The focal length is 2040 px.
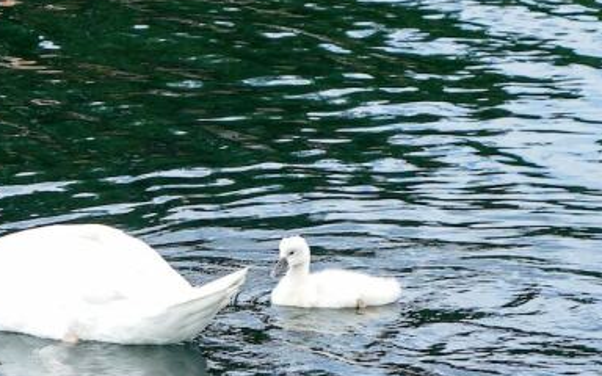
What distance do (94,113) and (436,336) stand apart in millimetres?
5540

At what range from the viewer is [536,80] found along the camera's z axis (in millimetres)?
17127

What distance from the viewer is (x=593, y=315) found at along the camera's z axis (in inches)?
451

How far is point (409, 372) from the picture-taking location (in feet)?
34.4

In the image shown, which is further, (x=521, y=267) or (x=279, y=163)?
(x=279, y=163)

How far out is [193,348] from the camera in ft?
36.5

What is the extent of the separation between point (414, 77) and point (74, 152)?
11.5 feet

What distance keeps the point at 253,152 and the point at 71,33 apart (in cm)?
400

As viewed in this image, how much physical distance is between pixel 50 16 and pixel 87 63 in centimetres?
162

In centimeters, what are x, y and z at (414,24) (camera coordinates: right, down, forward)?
(104, -151, 1880)

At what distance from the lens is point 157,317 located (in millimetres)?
10855

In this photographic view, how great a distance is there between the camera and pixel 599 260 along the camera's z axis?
12.4m

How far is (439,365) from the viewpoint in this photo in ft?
34.6

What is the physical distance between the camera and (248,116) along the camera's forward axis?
15917mm

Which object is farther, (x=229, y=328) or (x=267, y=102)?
(x=267, y=102)

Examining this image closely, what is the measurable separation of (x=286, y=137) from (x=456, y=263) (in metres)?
3.35

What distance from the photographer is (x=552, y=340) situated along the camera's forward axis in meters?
11.0

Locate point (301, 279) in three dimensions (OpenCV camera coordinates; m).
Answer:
(0.00, 0.53, 11.76)

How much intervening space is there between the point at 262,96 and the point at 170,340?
226 inches

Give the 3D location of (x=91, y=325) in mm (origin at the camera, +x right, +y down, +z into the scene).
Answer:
(-1141, 748, 11099)

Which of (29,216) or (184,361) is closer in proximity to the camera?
(184,361)

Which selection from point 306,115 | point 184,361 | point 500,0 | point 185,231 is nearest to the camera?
point 184,361

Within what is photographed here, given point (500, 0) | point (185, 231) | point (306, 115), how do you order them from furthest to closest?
point (500, 0) → point (306, 115) → point (185, 231)
